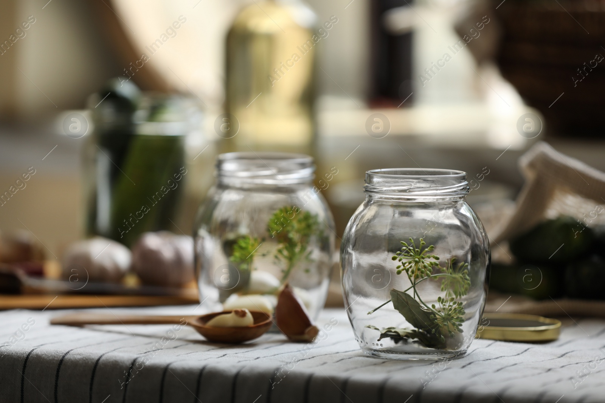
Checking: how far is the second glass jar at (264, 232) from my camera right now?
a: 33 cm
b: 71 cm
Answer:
b
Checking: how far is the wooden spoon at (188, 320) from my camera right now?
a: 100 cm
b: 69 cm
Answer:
b
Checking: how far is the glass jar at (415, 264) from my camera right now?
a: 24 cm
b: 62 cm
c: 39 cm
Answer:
b
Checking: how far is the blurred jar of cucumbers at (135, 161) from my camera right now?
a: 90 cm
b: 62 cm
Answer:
a
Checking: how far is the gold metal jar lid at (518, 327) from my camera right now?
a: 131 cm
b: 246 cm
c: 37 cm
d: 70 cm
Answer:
d
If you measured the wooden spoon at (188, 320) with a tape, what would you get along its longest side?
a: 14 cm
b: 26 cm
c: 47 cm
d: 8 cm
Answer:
a
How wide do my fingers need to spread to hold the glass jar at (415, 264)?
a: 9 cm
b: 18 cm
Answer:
a
